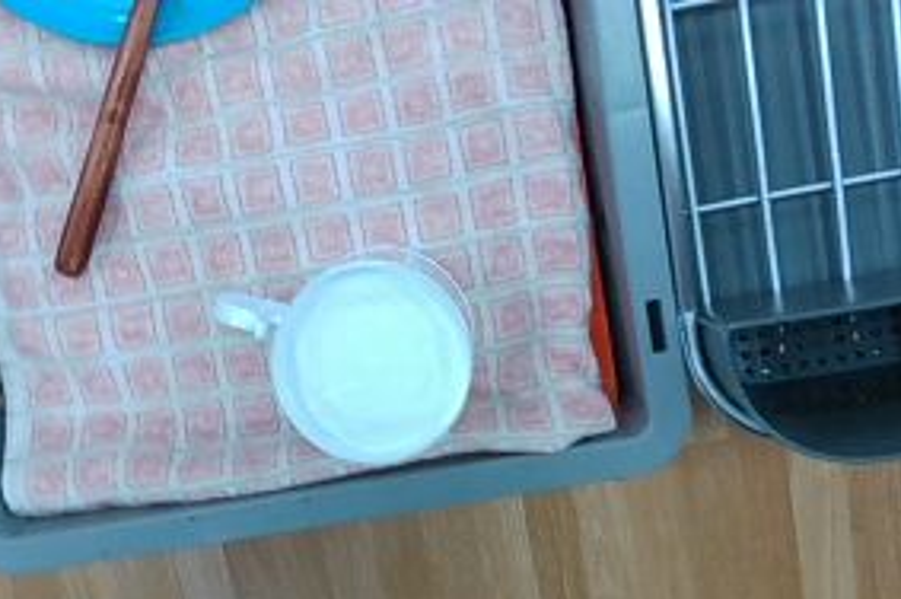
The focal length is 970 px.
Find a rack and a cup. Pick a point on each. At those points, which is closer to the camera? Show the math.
Rack: at (765, 129), depth: about 42.8 cm
Cup: at (374, 355), depth: about 32.1 cm
Comparison: 32.1 < 42.8
Closer: cup
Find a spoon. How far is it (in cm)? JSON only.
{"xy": [109, 144], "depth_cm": 37.6}
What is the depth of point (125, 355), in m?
0.405
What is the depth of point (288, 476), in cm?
38.7
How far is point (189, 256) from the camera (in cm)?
39.4
